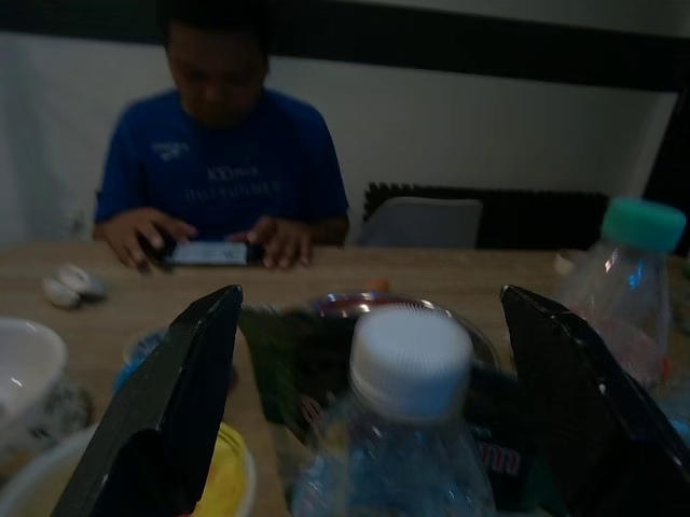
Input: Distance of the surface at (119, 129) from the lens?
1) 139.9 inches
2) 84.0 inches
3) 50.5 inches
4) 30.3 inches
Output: 4)
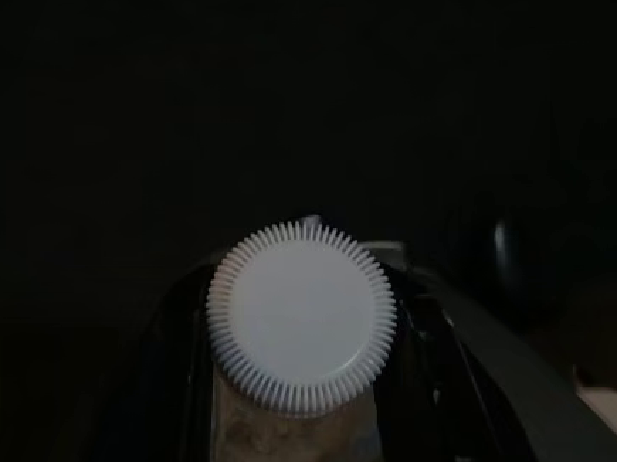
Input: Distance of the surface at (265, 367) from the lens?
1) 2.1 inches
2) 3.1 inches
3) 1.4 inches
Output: 2)
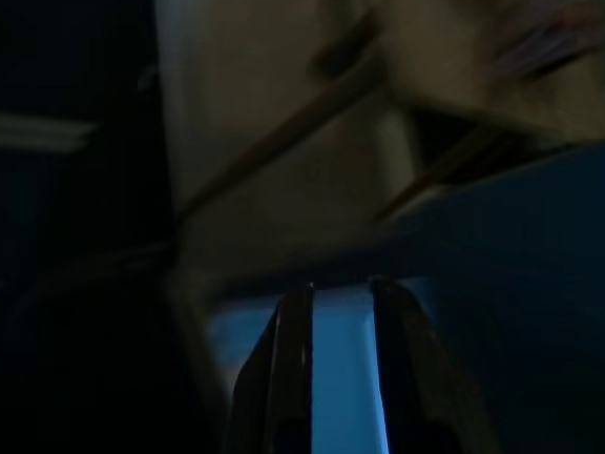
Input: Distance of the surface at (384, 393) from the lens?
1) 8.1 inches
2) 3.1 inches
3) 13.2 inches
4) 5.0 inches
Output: 2)
